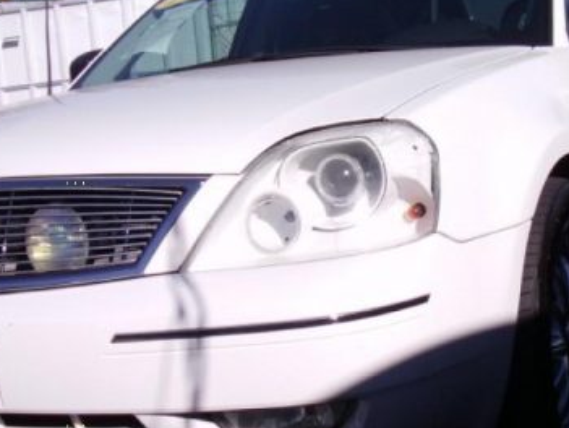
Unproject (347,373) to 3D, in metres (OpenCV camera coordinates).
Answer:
(0.12, 0.31, 2.19)

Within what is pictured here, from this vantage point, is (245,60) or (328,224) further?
(245,60)

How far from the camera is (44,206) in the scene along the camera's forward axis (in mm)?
2456

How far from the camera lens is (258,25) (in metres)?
4.14

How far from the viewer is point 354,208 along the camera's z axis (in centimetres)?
235

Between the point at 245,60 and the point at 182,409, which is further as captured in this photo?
the point at 245,60

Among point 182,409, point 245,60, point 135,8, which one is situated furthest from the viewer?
point 135,8

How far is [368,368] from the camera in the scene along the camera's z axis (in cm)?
220

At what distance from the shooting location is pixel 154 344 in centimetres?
221

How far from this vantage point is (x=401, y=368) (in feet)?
7.31

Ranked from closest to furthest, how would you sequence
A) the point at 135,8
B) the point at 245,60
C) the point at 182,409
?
the point at 182,409
the point at 245,60
the point at 135,8

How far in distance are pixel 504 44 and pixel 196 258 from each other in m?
1.48

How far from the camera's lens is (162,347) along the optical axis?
2207 mm

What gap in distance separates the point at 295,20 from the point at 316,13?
0.30ft

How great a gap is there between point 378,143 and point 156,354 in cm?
66

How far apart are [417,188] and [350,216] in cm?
16

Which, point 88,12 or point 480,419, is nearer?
point 480,419

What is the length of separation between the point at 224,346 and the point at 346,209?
1.30ft

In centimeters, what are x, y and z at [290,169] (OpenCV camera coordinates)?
(1, -10, 241)

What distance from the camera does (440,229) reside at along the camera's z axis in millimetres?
2337

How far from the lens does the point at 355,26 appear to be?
3730mm

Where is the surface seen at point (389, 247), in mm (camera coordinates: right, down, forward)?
(214, 68, 2275)

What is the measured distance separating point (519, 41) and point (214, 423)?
1.68m
